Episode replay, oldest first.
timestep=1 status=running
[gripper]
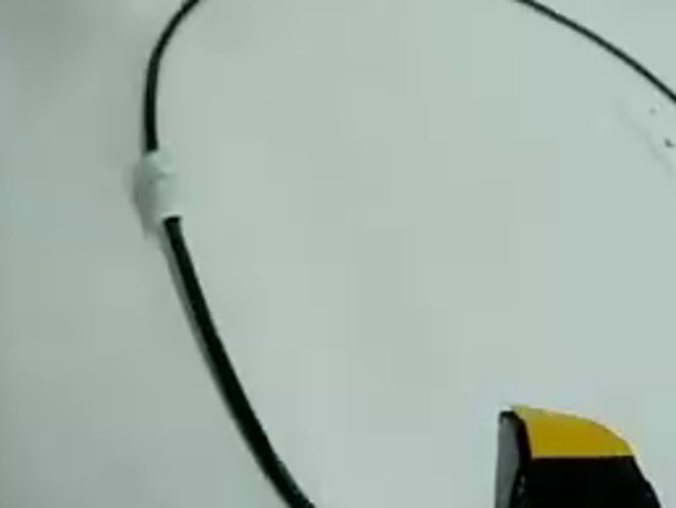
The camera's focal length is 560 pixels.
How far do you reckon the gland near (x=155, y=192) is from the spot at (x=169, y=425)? 101 mm.
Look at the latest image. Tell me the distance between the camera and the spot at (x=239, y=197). 242 mm.
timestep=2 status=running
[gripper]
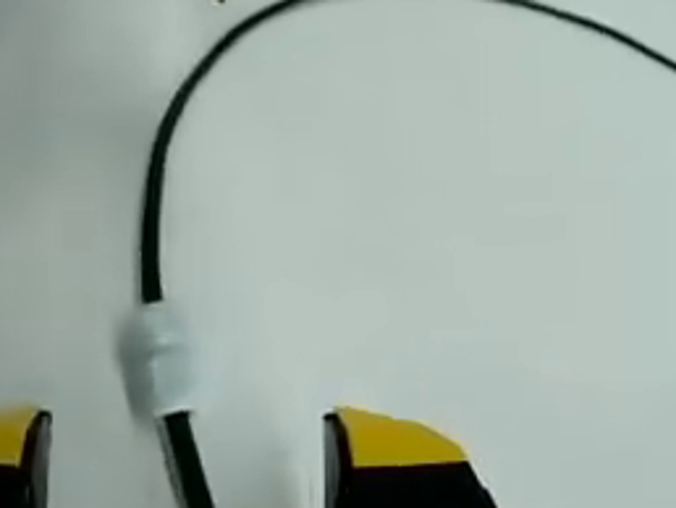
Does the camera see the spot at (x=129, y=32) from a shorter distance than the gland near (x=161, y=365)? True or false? False.
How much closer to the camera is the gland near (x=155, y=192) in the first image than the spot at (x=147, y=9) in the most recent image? 38 mm.
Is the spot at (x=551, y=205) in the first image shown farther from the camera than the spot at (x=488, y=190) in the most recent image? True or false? True.
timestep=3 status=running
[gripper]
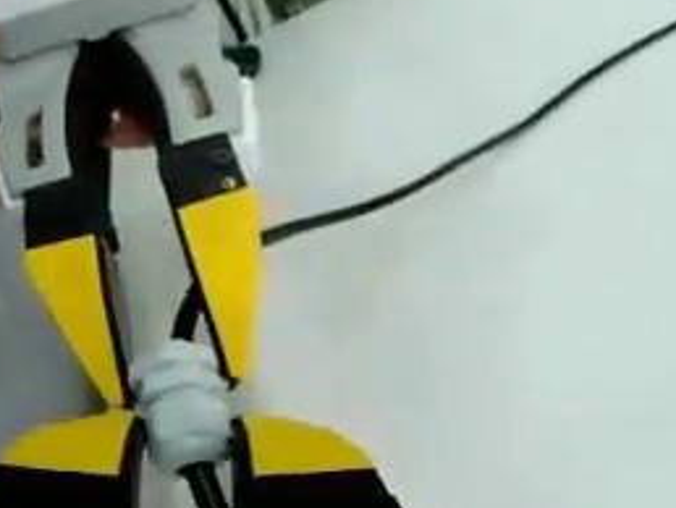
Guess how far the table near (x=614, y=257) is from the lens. 247 mm.
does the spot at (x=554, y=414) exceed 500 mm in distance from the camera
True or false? False.
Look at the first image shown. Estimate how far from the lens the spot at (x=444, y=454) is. 211 mm.
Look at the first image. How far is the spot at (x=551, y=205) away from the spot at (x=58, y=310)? 254 mm.
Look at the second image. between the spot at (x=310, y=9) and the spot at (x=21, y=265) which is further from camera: The spot at (x=310, y=9).
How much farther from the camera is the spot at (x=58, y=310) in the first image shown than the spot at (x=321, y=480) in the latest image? 103 mm.
